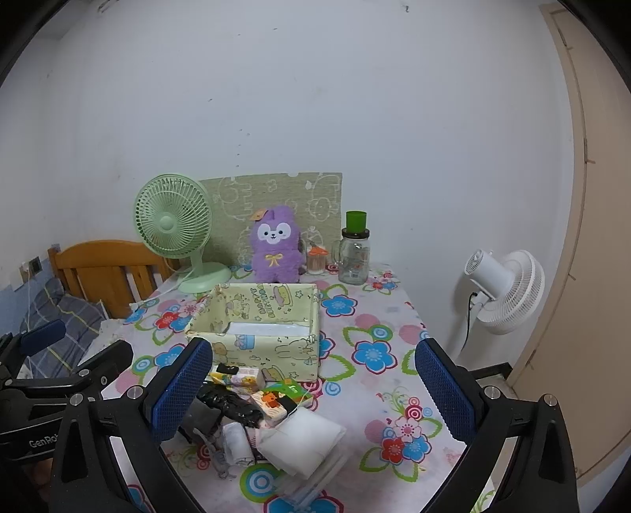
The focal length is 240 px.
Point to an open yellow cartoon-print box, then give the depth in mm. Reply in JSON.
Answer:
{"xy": [256, 320], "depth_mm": 469}

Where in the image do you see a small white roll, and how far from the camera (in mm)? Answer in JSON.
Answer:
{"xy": [237, 444], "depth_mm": 232}

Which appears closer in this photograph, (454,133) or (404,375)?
(404,375)

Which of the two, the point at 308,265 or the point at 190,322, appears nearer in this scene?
the point at 190,322

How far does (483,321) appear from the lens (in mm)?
620

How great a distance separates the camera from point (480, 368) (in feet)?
3.37

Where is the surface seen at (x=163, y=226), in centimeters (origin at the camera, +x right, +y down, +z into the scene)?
(-34.9, -10.1, 47.9)

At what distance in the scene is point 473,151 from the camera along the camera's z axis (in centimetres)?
59.4

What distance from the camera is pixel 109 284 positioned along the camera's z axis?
78.1 cm

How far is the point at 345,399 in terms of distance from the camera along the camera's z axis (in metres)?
0.32

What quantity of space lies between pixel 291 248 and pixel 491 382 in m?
1.34

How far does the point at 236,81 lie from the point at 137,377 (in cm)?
78.3

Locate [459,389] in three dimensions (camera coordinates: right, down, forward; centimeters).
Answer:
(5.1, 4.2, 6.7)

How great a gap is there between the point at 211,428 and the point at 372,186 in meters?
0.69

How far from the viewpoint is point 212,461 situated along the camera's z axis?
0.712 ft

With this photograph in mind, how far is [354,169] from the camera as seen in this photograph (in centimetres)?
64.7

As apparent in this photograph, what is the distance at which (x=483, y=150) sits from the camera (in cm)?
58.8

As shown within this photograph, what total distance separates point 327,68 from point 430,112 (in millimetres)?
329

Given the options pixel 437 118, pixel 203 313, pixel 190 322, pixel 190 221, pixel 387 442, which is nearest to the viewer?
pixel 387 442

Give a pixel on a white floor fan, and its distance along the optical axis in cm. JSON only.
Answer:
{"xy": [505, 288], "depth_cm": 56.6}
